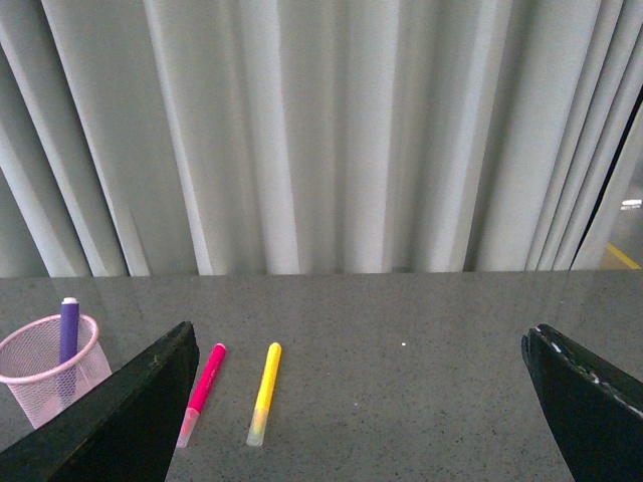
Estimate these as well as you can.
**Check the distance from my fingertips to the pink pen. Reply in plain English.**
That's about 40.1 cm.

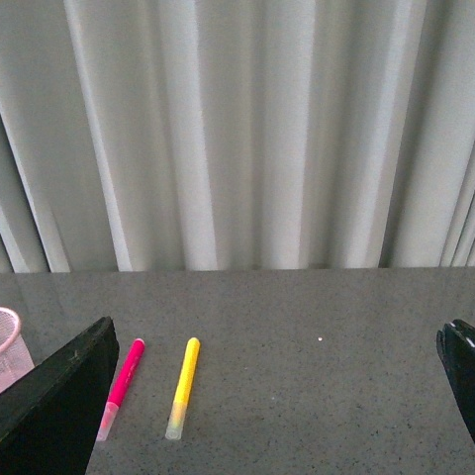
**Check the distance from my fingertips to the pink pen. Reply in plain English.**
That's about 38.6 cm.

